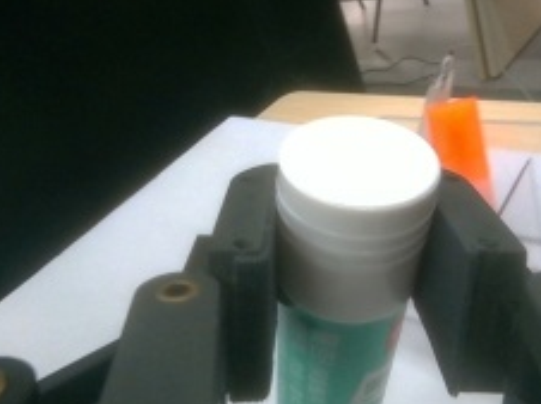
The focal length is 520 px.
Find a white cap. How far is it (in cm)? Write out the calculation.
Position in the image: (357, 163)
Endpoints: (281, 219), (429, 219)
Span in the image = 429 - 281 = 148 px
True span ~ 2.3 cm
Distance from the camera = focal length * true span / span in the image = 520 * 2.3 / 148 = 8.1 cm
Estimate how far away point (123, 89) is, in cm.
118.8
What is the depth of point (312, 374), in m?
0.094
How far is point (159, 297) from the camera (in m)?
0.067
